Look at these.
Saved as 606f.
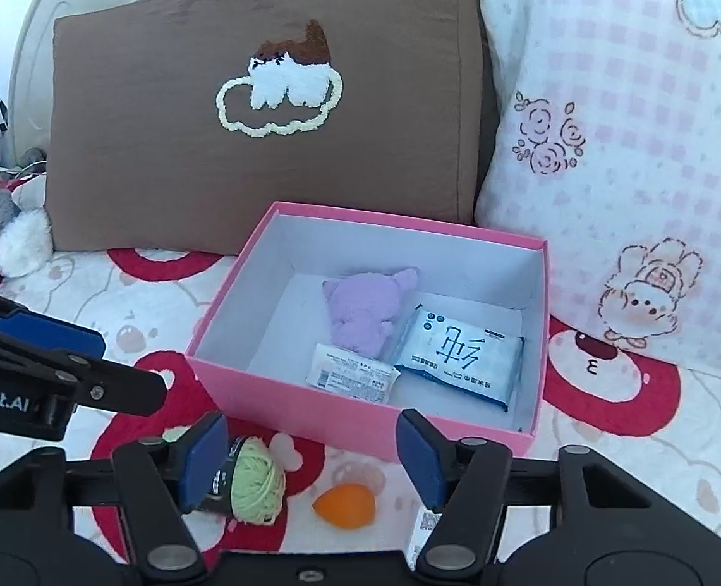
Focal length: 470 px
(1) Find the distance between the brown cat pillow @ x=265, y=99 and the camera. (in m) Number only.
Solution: 0.452
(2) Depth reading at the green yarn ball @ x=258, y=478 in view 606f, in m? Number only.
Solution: 0.343
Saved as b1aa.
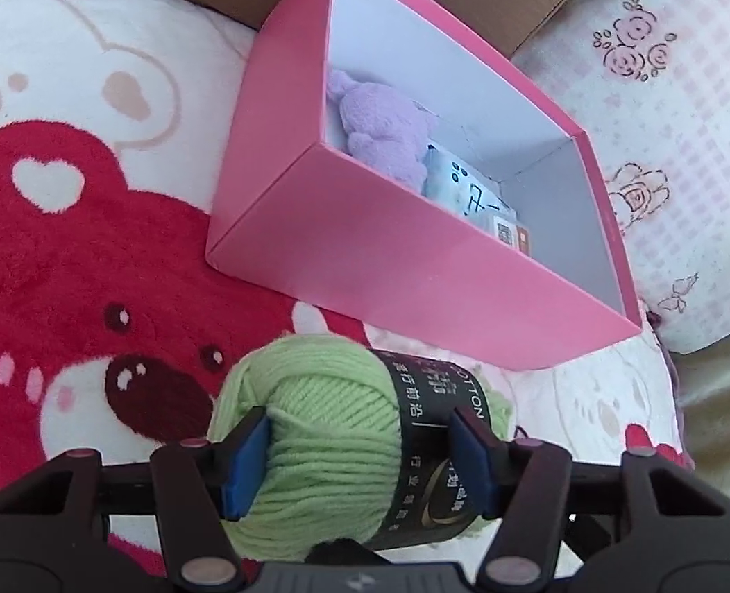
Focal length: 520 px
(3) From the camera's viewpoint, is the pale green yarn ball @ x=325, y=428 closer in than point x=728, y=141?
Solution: yep
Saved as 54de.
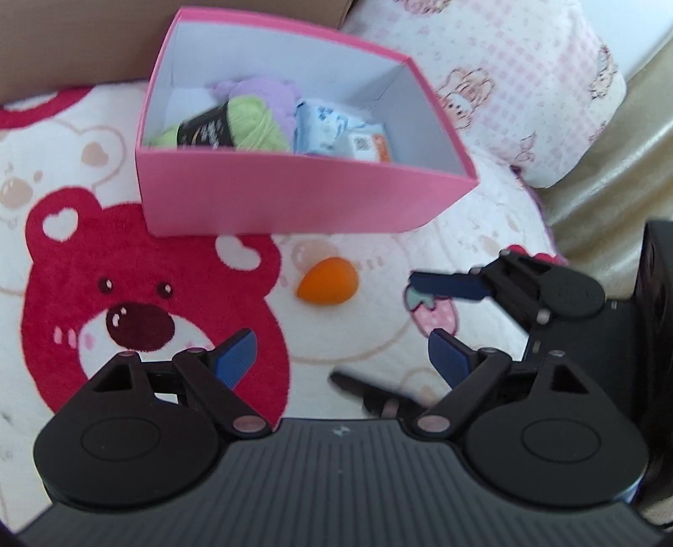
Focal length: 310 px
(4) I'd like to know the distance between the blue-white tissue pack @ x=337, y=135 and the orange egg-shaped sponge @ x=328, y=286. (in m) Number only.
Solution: 0.181
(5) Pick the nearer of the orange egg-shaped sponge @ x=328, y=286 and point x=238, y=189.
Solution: point x=238, y=189
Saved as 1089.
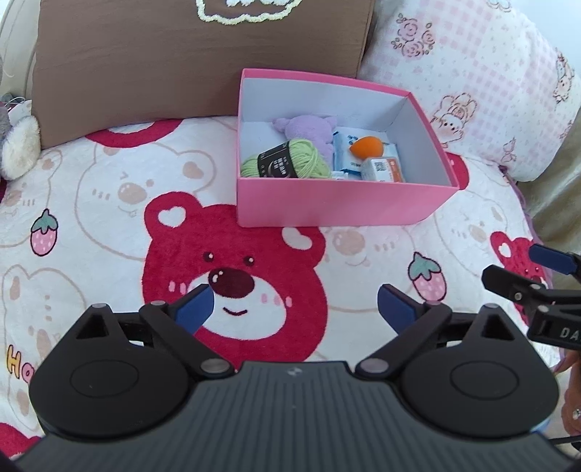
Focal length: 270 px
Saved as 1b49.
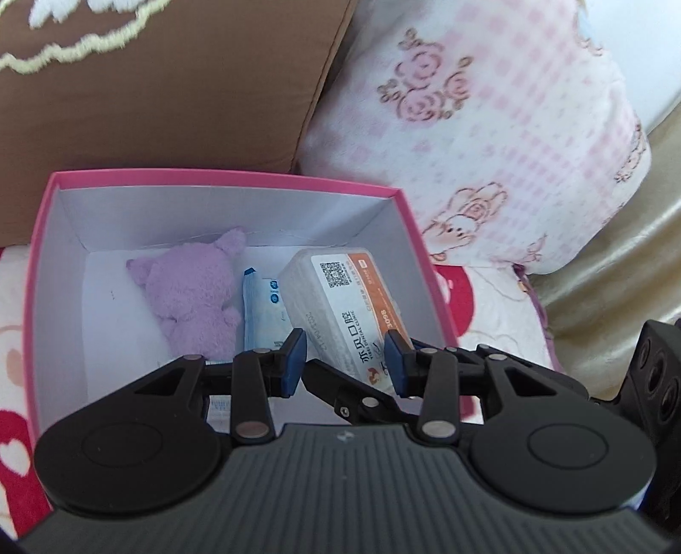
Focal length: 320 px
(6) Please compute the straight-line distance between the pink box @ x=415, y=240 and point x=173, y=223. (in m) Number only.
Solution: 0.201
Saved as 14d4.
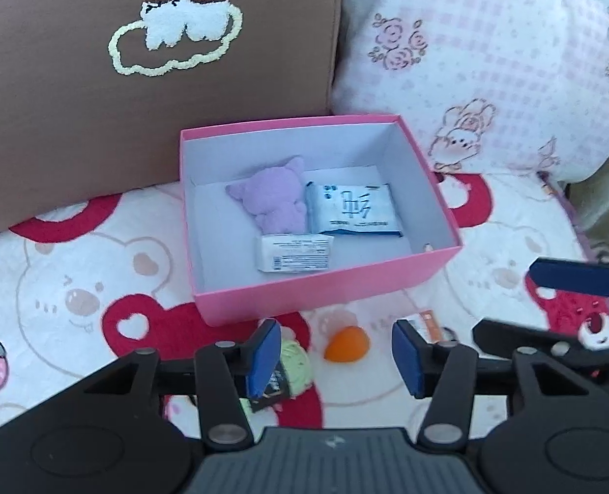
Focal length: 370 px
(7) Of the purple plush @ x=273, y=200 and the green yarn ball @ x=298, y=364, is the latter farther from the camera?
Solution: nope
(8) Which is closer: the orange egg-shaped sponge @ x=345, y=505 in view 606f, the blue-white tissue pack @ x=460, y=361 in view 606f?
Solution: orange egg-shaped sponge
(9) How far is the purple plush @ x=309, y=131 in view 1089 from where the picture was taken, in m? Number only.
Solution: 0.399
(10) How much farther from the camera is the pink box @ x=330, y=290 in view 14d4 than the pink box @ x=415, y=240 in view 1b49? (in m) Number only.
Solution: 0.120
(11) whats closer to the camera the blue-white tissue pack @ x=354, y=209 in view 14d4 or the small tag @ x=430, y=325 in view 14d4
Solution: small tag
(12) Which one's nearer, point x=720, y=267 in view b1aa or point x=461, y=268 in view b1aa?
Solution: point x=461, y=268 in view b1aa
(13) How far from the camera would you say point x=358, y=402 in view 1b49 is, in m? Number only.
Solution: 0.118
